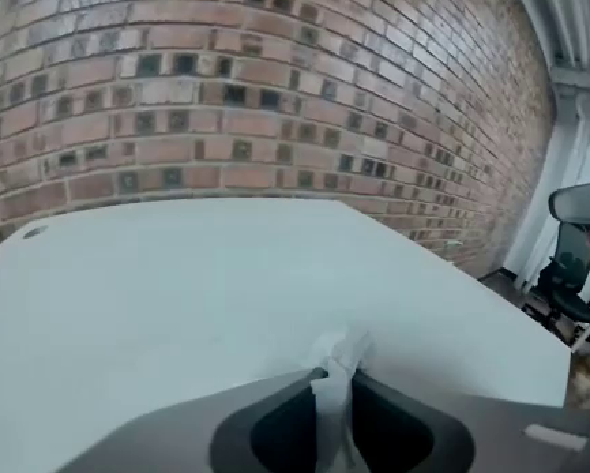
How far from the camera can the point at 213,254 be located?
253 millimetres

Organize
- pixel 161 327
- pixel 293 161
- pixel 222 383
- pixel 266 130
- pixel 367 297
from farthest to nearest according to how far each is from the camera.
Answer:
pixel 293 161, pixel 266 130, pixel 367 297, pixel 161 327, pixel 222 383

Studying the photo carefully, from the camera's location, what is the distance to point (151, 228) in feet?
0.993

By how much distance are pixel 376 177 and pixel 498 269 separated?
2.694m

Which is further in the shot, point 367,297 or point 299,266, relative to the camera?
point 299,266

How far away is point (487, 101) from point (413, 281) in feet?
3.815

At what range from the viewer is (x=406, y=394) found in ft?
0.192

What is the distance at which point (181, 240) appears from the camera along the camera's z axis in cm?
27.8

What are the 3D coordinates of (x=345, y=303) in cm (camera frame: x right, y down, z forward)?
(4.8, 6.4, 18.6)

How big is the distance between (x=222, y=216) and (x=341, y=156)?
1.212 feet

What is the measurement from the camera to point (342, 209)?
0.511 metres

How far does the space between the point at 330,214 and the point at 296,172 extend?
0.164 meters

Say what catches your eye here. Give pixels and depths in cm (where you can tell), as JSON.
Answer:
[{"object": "table", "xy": [169, 286], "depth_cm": 18.8}, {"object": "tissue", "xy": [337, 417]}]

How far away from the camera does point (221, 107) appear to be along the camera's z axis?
1.369 feet

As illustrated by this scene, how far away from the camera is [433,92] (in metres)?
0.566

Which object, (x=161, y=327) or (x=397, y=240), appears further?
(x=397, y=240)

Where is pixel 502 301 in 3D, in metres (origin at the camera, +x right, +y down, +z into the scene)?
(0.278, 0.081, 0.183)

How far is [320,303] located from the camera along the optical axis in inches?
7.26
